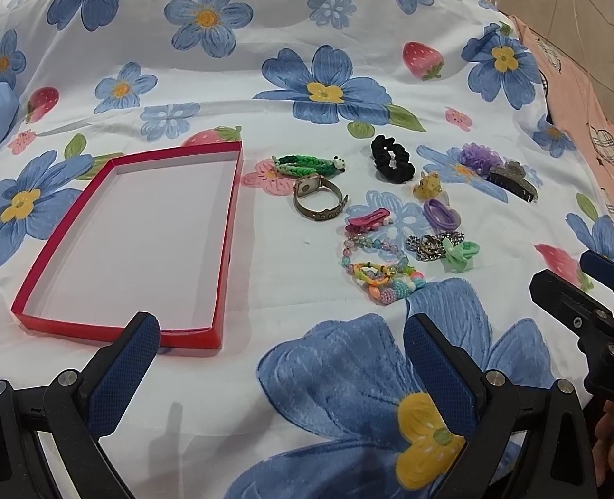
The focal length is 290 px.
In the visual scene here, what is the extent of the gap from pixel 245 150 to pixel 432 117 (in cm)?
40.9

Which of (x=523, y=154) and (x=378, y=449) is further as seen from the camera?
(x=523, y=154)

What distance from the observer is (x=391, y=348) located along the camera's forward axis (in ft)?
0.628

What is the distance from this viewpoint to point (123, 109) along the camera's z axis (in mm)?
427

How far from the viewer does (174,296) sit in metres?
0.229

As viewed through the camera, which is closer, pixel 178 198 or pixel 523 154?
pixel 178 198

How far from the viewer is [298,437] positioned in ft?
0.505

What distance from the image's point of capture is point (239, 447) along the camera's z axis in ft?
0.469

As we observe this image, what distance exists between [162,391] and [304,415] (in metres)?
0.091

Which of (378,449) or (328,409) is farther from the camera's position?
(328,409)

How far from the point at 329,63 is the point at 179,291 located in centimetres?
56.3

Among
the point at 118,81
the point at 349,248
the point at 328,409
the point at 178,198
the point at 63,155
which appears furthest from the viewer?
the point at 118,81

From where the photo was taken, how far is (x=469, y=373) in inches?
2.89

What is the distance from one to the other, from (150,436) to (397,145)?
17.18 inches

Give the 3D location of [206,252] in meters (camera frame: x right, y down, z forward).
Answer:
(-0.094, 0.004, 0.265)

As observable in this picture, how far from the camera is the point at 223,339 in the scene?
0.203 m

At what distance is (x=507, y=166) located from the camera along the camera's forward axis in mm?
392

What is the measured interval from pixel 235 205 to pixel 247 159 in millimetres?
110

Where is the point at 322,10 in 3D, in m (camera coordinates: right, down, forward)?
(0.046, -0.517, 0.484)

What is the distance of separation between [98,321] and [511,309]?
0.374 m

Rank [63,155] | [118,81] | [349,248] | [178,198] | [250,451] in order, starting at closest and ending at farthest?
[250,451] < [349,248] < [178,198] < [63,155] < [118,81]

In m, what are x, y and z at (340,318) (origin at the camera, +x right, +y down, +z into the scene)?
(0.026, 0.054, 0.222)

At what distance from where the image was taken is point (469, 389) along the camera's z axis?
6.7 cm
